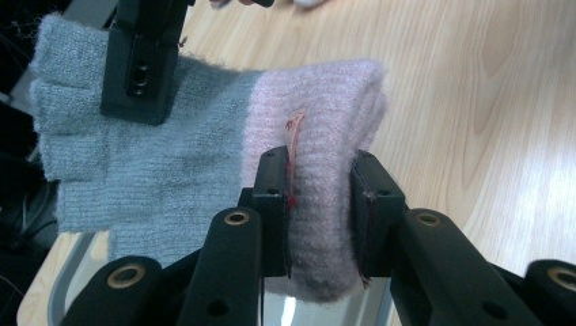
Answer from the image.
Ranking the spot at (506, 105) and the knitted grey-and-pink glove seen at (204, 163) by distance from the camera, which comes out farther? I think the spot at (506, 105).
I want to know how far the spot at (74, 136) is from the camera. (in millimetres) 138 millimetres, roughly.
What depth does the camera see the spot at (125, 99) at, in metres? It's about 0.107 metres away.
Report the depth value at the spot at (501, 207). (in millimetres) Looks like 222 millimetres.
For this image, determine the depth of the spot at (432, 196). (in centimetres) Looks like 24.4 centimetres.
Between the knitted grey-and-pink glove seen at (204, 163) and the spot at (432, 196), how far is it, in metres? That's roughly 0.195 metres.
